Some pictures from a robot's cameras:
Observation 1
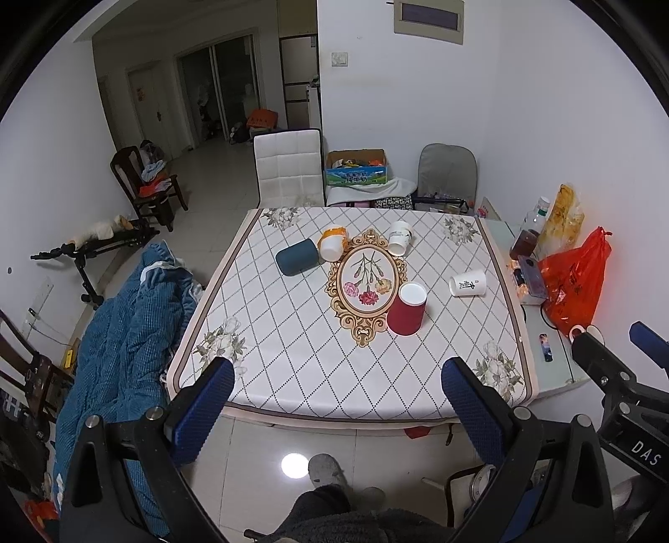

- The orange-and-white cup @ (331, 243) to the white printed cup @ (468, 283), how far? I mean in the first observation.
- 36.3 cm.
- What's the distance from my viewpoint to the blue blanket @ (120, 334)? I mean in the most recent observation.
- 83.2 cm.
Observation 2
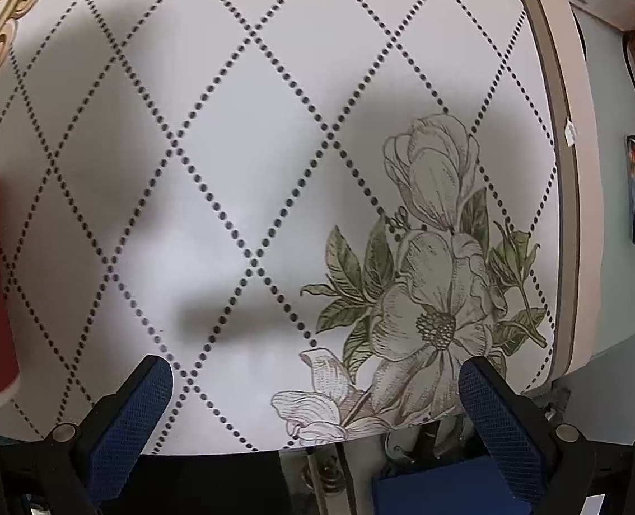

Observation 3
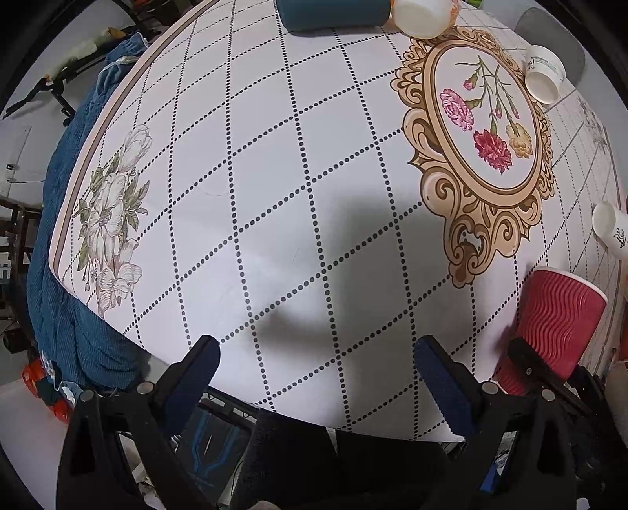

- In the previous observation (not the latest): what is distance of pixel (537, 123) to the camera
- 23.6 cm.
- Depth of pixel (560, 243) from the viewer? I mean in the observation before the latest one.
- 24.9 cm.
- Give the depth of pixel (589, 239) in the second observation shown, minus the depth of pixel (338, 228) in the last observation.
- 8.7 cm.
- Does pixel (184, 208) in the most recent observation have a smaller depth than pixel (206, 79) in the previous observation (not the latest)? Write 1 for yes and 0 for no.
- 1
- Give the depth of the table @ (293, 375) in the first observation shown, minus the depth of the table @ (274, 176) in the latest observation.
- 32.3 cm.
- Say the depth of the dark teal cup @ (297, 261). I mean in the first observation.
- 63.9 cm.
